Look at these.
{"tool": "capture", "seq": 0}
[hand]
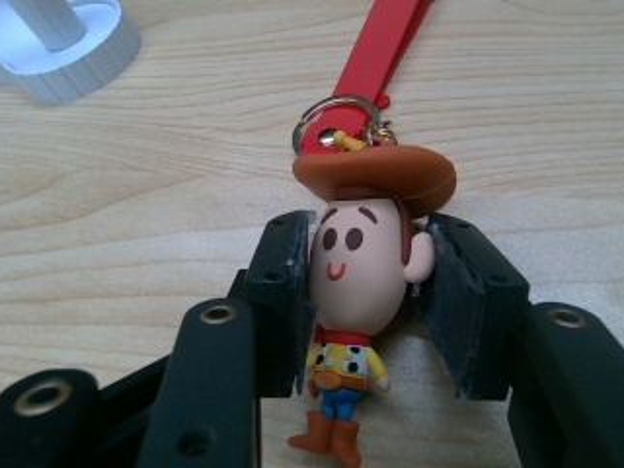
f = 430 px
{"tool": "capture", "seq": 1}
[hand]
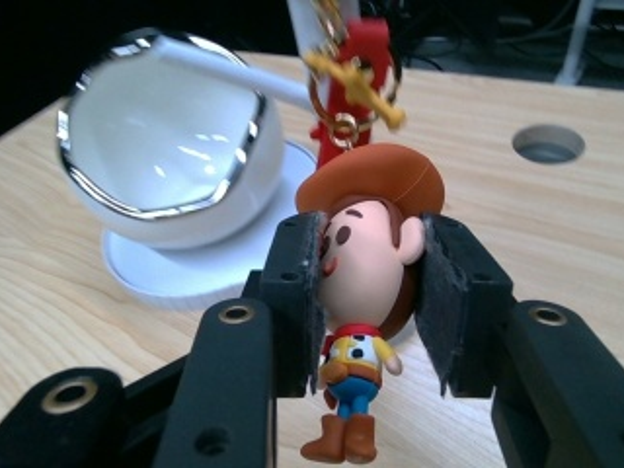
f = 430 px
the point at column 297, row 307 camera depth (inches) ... 3.0
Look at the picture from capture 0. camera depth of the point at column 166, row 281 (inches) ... 5.2
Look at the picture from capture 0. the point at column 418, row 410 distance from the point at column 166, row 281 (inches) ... 3.2
